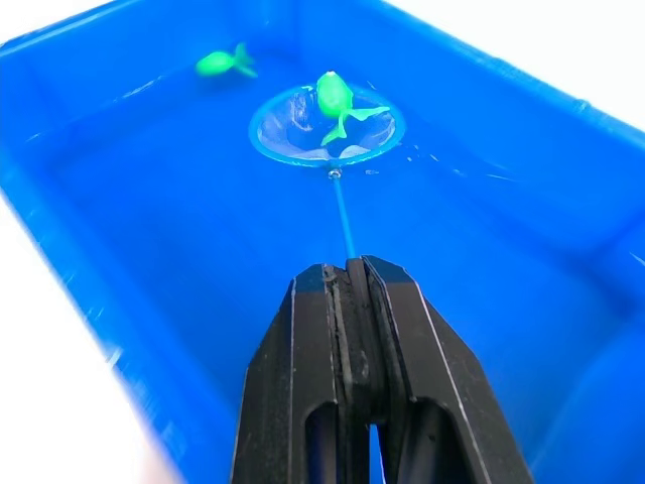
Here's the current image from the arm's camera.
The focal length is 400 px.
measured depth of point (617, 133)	149 millimetres
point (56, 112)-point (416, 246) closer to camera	point (416, 246)
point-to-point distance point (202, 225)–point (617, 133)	181 millimetres
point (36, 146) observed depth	224 millimetres
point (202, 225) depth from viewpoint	194 millimetres
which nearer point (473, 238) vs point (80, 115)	point (473, 238)
